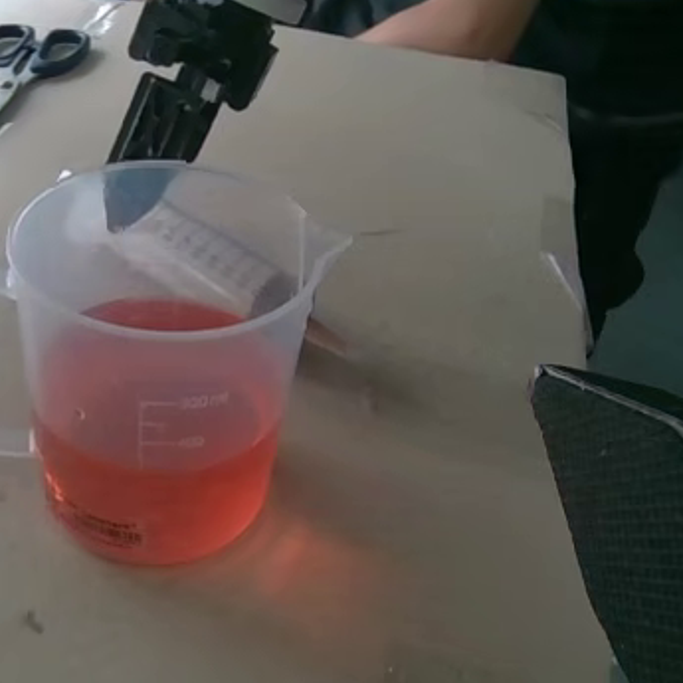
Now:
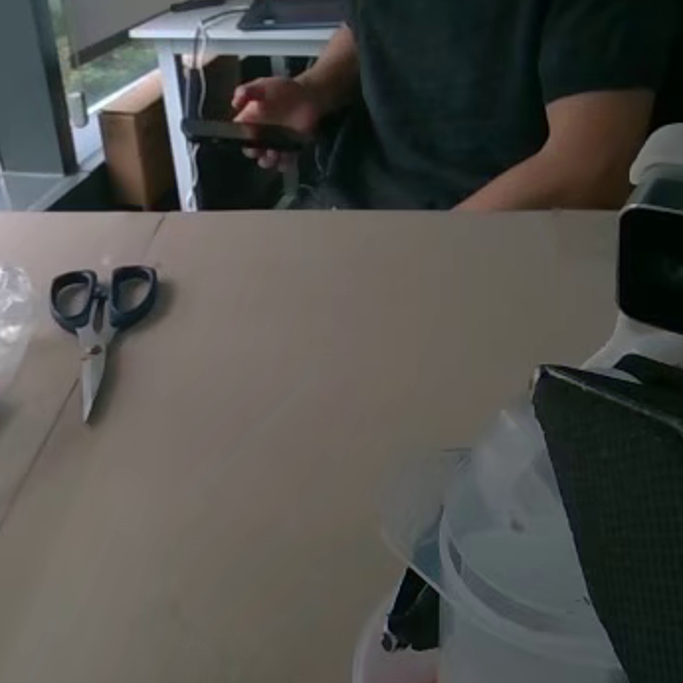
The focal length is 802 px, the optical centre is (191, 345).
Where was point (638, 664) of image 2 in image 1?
on the gripper
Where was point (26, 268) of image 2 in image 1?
out of view
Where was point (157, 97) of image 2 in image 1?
out of view
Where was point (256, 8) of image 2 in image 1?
out of view
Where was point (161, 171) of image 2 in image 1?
hidden
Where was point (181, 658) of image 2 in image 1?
out of view
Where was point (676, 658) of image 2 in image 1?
on the gripper
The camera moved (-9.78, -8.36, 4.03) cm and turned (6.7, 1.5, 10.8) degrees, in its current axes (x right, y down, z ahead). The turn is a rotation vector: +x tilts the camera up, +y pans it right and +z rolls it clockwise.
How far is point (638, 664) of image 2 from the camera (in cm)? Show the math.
In image 1: it moves with the camera, so can't triangulate
Depth ≈ 7.9 cm
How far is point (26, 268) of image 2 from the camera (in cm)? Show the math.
In image 1: out of view, so can't triangulate
Depth ≈ 58.3 cm
